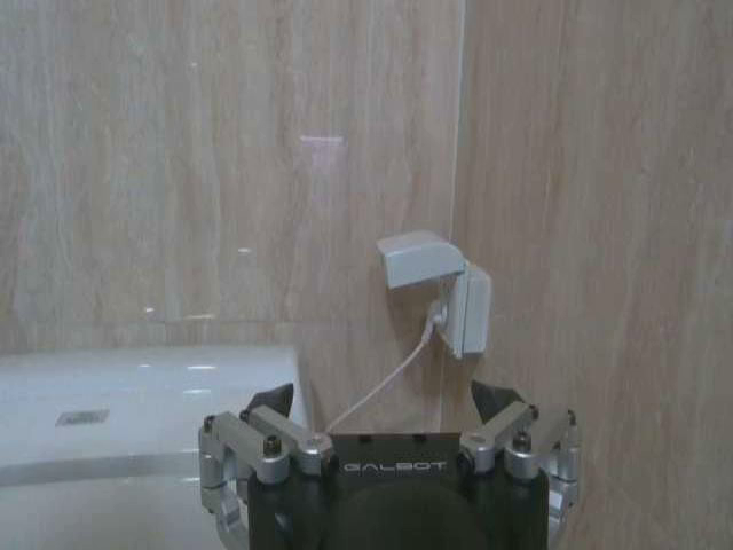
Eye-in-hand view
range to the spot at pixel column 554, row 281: 39.8 cm
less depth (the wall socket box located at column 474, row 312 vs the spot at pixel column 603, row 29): The spot at pixel column 603, row 29
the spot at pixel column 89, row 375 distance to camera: 42.7 cm
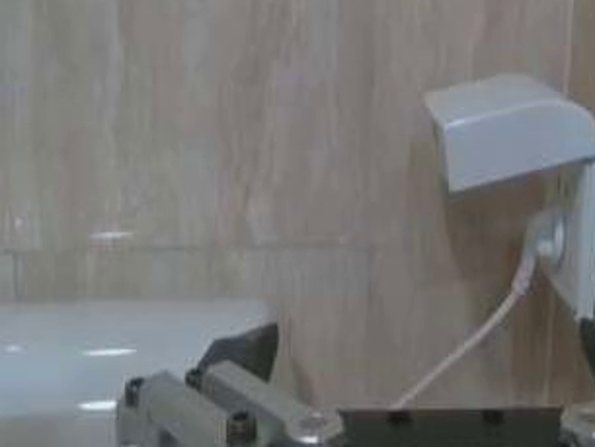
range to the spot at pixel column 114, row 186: 55.9 cm
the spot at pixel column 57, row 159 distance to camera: 55.3 cm
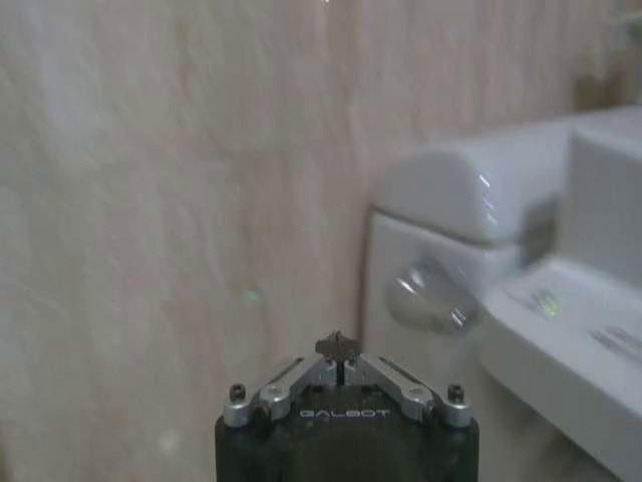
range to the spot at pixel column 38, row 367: 23.9 cm
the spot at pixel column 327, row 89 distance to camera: 35.7 cm
